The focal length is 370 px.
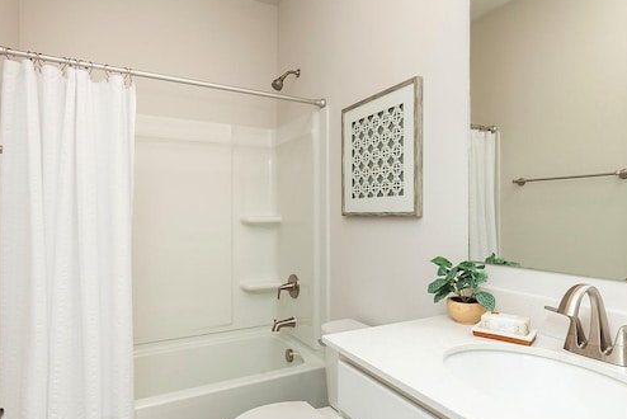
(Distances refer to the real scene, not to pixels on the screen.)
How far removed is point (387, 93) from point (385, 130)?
15 cm

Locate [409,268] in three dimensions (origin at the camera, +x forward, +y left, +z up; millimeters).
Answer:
(1446, -384, -237)

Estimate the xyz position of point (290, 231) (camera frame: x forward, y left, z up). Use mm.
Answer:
(2398, 150, -149)

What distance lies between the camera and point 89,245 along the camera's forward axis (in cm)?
146

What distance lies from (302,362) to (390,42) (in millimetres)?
1689

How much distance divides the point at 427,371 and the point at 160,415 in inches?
51.9

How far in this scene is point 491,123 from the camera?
1185 millimetres

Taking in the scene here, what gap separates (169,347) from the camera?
87.2 inches

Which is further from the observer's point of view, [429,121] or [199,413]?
[199,413]

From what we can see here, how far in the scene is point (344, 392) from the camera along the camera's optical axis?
93 centimetres

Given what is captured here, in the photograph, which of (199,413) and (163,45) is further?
(163,45)

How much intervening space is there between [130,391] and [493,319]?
140 cm

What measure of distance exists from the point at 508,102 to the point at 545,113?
128 mm

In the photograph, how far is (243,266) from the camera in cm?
252

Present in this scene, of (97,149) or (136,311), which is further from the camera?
(136,311)

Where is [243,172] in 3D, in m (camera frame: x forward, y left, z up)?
(2.54, 0.48, 0.25)

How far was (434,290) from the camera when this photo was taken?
1.15 metres

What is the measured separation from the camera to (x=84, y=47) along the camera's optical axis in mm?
2147

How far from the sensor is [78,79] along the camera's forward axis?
1.54 m

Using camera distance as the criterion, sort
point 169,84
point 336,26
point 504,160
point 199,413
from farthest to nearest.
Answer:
point 169,84
point 336,26
point 199,413
point 504,160

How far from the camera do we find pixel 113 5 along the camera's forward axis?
7.30ft

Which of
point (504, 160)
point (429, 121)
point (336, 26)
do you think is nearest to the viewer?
point (504, 160)

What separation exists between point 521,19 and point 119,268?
167 centimetres
